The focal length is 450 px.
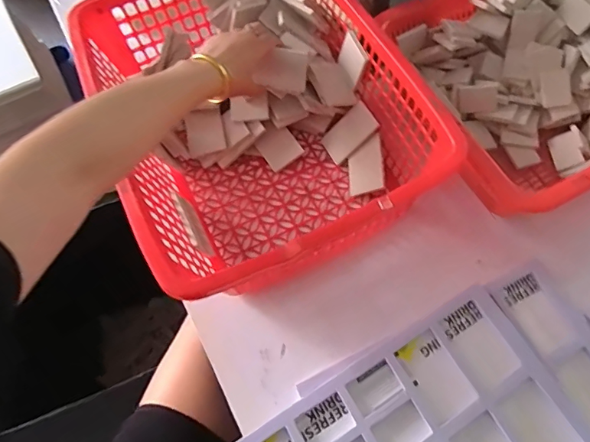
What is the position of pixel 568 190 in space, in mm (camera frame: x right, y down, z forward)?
(306, -34, 467)

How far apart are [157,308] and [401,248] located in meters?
0.860

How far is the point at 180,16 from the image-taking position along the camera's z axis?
68.8 cm

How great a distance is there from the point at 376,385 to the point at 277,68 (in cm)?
41.6

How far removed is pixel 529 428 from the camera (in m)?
0.478

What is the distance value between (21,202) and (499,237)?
1.767 feet

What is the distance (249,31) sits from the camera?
57.0 centimetres

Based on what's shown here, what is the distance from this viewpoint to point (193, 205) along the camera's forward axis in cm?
66.1

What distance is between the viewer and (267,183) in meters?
0.673

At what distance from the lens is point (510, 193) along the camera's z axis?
1.582ft

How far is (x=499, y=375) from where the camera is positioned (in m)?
0.500

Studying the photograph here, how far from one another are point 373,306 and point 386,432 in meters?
0.144

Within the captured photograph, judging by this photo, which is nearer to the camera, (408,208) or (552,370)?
(552,370)

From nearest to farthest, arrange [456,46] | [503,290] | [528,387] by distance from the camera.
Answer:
[528,387] → [503,290] → [456,46]

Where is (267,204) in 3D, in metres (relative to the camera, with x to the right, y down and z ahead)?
(-0.037, -0.026, 0.655)

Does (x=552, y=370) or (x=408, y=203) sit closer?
(x=552, y=370)

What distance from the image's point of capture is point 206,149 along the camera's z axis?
68.6 cm

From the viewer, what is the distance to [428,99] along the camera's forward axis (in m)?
0.513

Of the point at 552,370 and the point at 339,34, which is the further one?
the point at 339,34

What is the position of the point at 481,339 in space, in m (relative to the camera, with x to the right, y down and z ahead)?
(0.225, 0.142, 0.526)

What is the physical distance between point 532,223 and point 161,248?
48.7 centimetres

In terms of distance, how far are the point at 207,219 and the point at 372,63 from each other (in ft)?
1.032

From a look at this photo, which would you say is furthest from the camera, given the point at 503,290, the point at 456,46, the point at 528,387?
the point at 456,46
